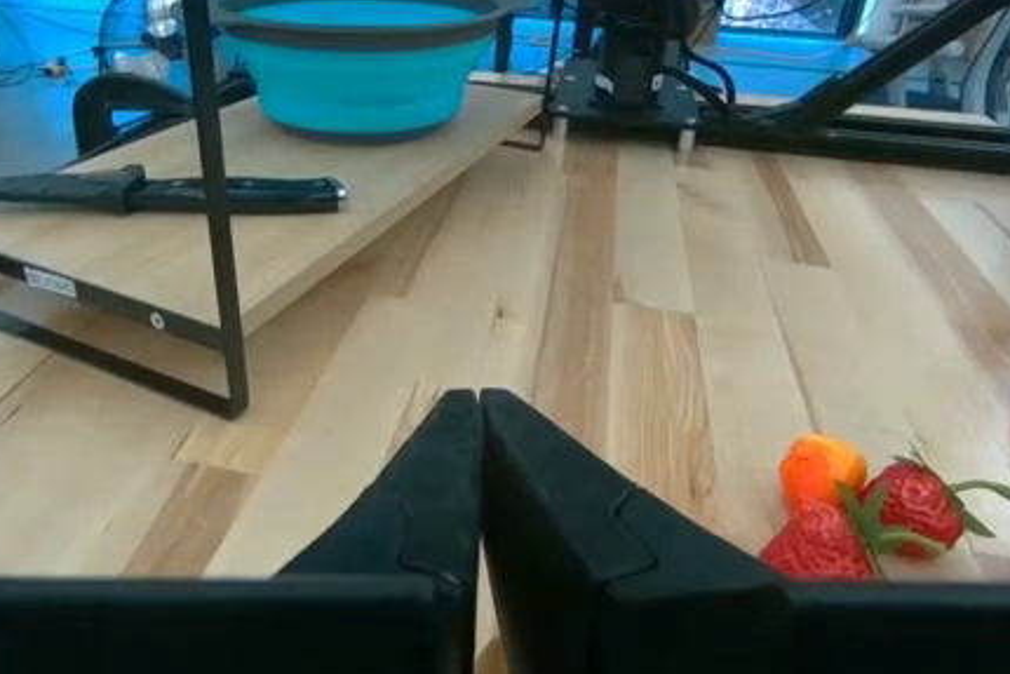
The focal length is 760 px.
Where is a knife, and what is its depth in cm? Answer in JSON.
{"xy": [118, 191], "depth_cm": 39.5}
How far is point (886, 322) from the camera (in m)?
0.411
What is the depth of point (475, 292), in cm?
43.1
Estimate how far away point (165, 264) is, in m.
0.354
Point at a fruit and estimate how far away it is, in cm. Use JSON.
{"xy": [823, 461], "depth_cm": 27.8}
